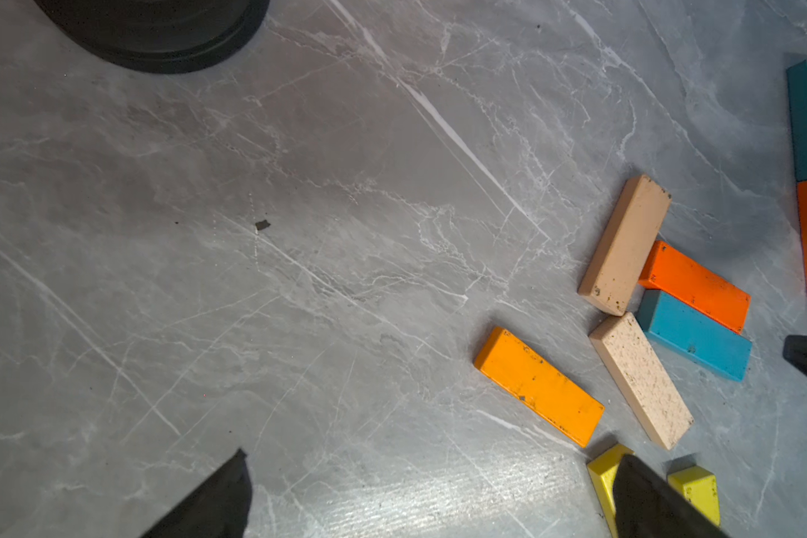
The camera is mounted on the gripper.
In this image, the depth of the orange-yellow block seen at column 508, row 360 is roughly 8.8in.
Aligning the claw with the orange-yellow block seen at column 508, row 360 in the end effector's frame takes 1.7in to the right and 2.3in down.
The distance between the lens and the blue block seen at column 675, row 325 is 10.0in.
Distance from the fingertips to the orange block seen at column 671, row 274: 9.1in.
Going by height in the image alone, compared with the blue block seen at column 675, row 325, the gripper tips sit lower.
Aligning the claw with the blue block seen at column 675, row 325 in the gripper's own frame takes 6.4in to the right and 2.4in down.
